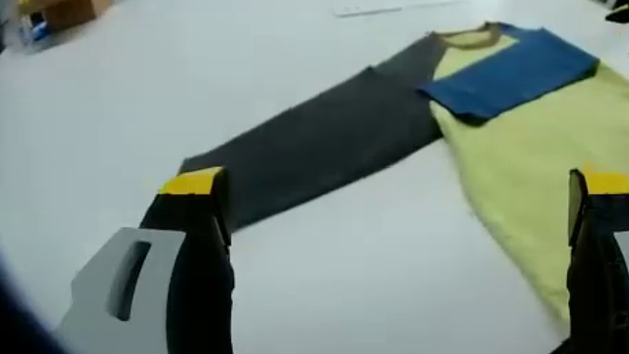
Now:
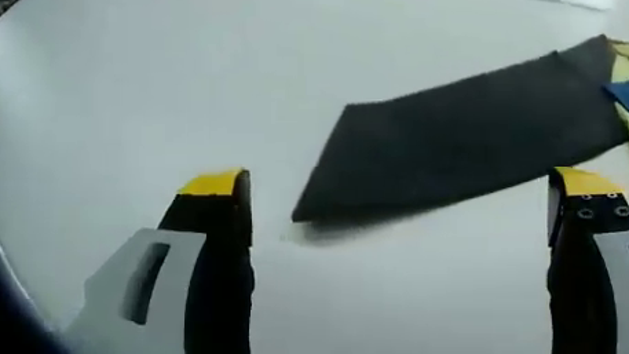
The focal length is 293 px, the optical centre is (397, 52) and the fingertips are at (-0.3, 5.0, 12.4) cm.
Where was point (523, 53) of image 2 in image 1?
[343, 73]
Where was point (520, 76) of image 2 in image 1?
[327, 102]
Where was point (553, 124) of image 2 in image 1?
[357, 141]
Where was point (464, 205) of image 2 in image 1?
[271, 227]
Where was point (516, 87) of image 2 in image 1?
[322, 114]
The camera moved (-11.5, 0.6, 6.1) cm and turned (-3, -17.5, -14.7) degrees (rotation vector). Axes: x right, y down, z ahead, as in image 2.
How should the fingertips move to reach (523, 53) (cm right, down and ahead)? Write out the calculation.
In image 1: (343, 73)
Lens distortion: too large to triangulate
Estimated depth ≈ 33.2 cm
Right of the camera ≈ 15.3 cm
Down from the camera ≈ 0.0 cm
Offset = (right, down, depth) − fingertips = (15.3, 0.0, 33.2) − (-0.3, 5.0, 12.4) = (15.6, -5.0, 20.8) cm
If I closed now, would that point be between the fingertips? no
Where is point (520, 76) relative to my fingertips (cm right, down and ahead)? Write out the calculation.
In image 1: (327, 102)
Lens distortion: too large to triangulate
Estimated depth ≈ 28.6 cm
Right of the camera ≈ 12.9 cm
Down from the camera ≈ 2.5 cm
Offset = (right, down, depth) − fingertips = (12.9, 2.5, 28.6) − (-0.3, 5.0, 12.4) = (13.2, -2.5, 16.2) cm
If I closed now, would that point be between the fingertips? no
